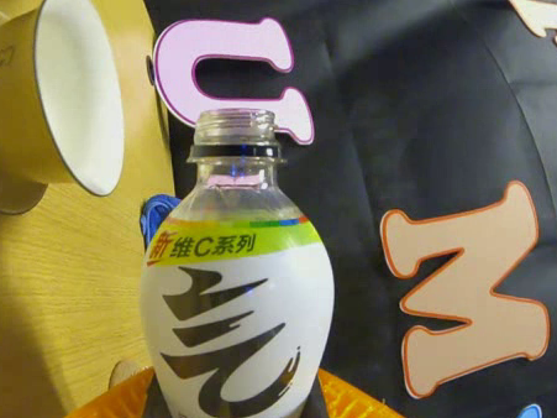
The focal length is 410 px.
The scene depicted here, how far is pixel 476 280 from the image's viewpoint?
0.669 m

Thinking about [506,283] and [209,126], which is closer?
[209,126]

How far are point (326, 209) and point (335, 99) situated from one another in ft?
0.861

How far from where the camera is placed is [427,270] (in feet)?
2.245

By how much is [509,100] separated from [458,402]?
721 mm

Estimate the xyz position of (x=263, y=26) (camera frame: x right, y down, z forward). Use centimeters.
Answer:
(-2.5, -45.9, 79.7)

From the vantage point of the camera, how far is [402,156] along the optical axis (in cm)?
74.0

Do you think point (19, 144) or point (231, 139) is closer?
point (19, 144)

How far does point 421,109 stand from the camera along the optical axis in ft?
2.504

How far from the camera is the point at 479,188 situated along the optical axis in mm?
710

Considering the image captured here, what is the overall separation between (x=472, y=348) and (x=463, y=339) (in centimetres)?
3.0

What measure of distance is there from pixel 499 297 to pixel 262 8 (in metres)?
0.843

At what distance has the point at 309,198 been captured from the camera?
736mm

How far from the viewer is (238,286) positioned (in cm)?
9.6

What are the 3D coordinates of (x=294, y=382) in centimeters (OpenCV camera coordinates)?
(0.6, 5.7, 10.4)

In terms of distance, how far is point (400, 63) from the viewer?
79.5cm

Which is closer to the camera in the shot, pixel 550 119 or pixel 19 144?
pixel 19 144
